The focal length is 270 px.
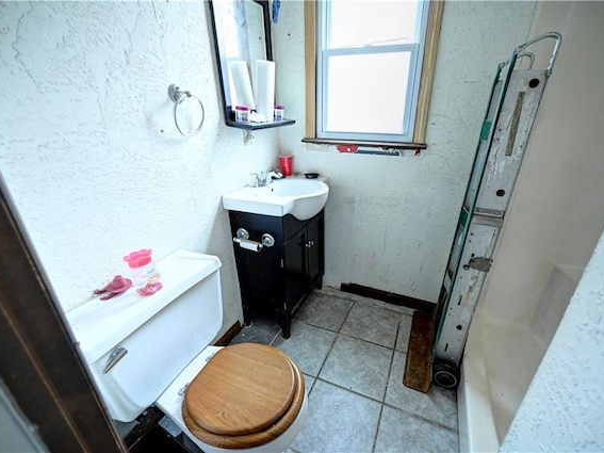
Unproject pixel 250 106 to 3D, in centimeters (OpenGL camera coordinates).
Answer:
(-26, 62, -141)

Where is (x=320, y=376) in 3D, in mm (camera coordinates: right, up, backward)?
(102, -797, -1423)

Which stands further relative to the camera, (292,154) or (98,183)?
(292,154)

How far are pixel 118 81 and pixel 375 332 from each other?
5.71 ft

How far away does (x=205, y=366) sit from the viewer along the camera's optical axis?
3.39 ft

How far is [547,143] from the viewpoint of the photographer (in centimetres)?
125

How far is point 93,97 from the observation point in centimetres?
85

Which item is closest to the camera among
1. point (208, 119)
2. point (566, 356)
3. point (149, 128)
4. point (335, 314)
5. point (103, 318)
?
point (566, 356)

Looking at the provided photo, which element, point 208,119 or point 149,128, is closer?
point 149,128

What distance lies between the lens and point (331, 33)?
152 centimetres

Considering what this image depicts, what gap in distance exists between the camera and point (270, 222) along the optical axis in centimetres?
136

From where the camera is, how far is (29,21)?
71 cm

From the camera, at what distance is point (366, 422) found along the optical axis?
121 cm

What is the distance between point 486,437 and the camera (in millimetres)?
978

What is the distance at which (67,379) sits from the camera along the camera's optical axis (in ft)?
1.22

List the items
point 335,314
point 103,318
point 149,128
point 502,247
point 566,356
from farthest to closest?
point 335,314
point 502,247
point 149,128
point 103,318
point 566,356

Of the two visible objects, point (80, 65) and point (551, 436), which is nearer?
point (551, 436)

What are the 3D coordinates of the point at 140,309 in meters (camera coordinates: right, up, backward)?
(-0.47, -0.24, -0.82)

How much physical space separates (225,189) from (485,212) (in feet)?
3.96

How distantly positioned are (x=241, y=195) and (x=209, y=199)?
17 cm

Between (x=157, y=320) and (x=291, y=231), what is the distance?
74cm

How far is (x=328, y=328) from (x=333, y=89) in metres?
1.50

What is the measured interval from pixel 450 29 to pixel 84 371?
175 cm
